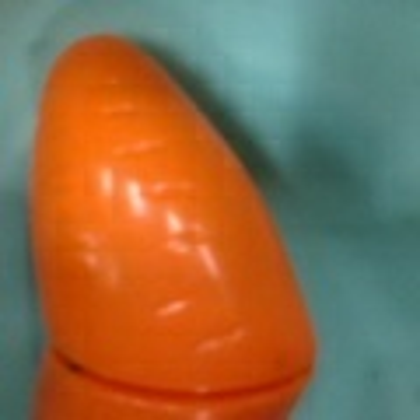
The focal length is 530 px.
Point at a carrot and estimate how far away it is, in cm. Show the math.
Location: (162, 267)
Opposite edges: (173, 82), (173, 397)
Apparent size = 397 - 82 = 315 px
Actual size ≈ 4.0 cm
Distance from the camera = focal length × actual size / apparent size = 530 × 4.0 / 315 = 6.7 cm
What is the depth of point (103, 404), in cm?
6.2
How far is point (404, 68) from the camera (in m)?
0.085
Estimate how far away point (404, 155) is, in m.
0.089
